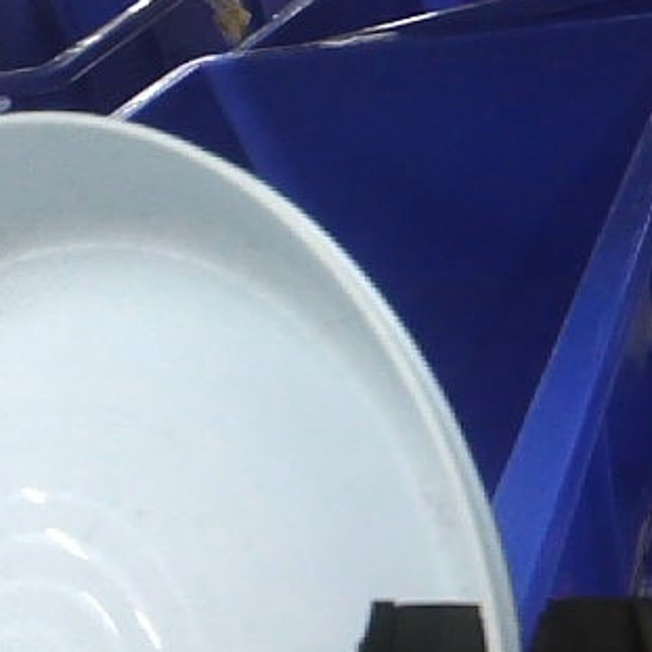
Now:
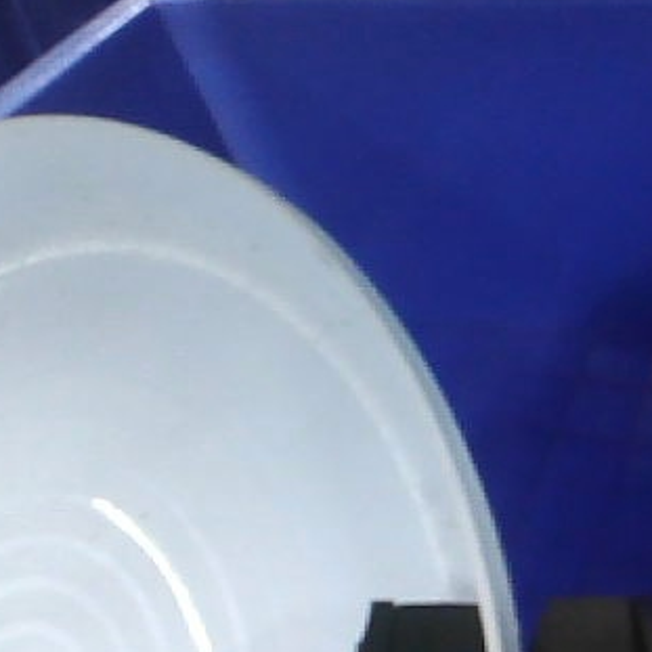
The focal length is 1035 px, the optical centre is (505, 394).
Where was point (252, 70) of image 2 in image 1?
[269, 106]
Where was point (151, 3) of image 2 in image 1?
[197, 67]
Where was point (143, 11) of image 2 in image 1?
[190, 73]
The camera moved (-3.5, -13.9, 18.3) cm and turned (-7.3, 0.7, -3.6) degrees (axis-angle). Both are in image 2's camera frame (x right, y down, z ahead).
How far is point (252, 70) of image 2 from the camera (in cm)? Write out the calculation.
Same point in image 1: (269, 106)
Lens distortion: small
Without the rotation = (269, 106) rotated by (7.3, -0.7, 3.6) degrees = (268, -59)
Disparity in y = -59 − 70 = -129 px
Pixels from centre = -59 − 394 = -453 px
Depth = (focal length × move down − pixels from centre × move ahead) ÷ disparity = (1035 × (-13.9) − (-453) × 18.3) ÷ (-129) = (-14386.5 − (-8289.9)) ÷ (-129) = -6096.6 ÷ (-129) = 47.3 cm
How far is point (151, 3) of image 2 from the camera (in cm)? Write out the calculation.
Same point in image 1: (197, 67)
Lens distortion: small
Without the rotation = (197, 67) rotated by (7.3, -0.7, 3.6) degrees = (193, -107)
Disparity in y = -107 − 3 = -110 px
Pixels from centre = -107 − 394 = -501 px
Depth = (focal length × move down − pixels from centre × move ahead) ÷ disparity = (1035 × (-13.9) − (-501) × 18.3) ÷ (-110) = (-14386.5 − (-9168.3)) ÷ (-110) = -5218.2 ÷ (-110) = 47.4 cm
